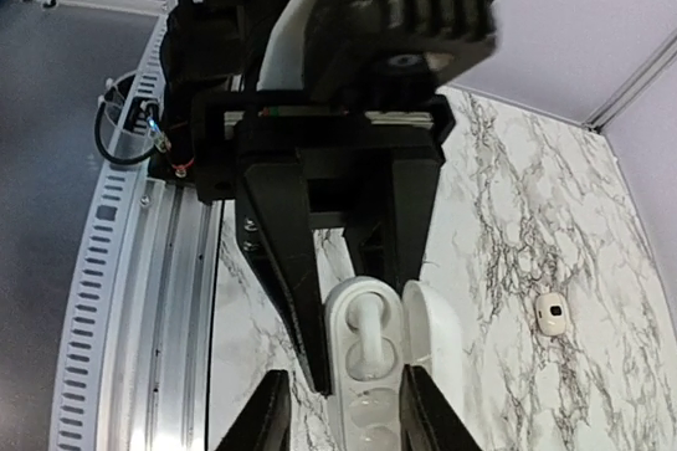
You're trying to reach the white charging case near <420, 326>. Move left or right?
right
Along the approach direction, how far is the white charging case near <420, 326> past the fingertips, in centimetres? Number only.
2.3
